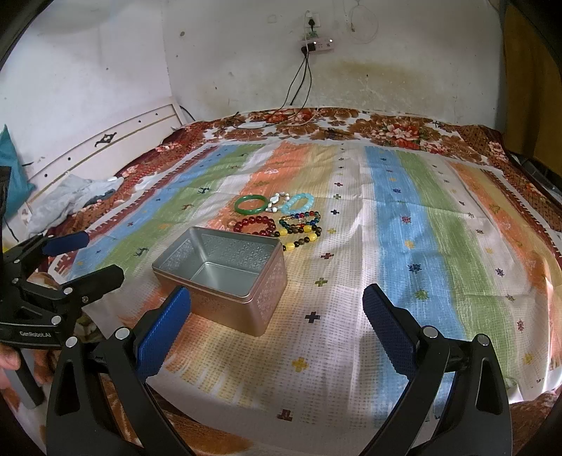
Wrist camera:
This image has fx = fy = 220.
Can you tell how far pixel (x=318, y=188) is from the camera, in inches? Just the number.
18.7

What is the depth value of pixel (x=379, y=127), in inches? Just the number.
32.7

Less than 17 in from the camera: is that where pixel (x=376, y=349) is? Answer yes or no.
yes

I need the actual distance from pixel (x=157, y=339) to pixel (x=318, y=188), not the on-screen one. Answer in inches. Just the number.
17.7

Relative to the camera, is pixel (x=313, y=145) farther off than pixel (x=157, y=339)? Answer yes or no.
yes

Could you tell me how far apart pixel (x=376, y=349) and pixel (x=313, y=145) really are, in inches? Just the number.
27.4

Guess how far pixel (x=253, y=212) is from the lens. Answer in inches. Just the number.
16.9

Tell me how far into the scene pixel (x=350, y=287) sits, measured from the camera. Answer in inches. Just the number.
10.0

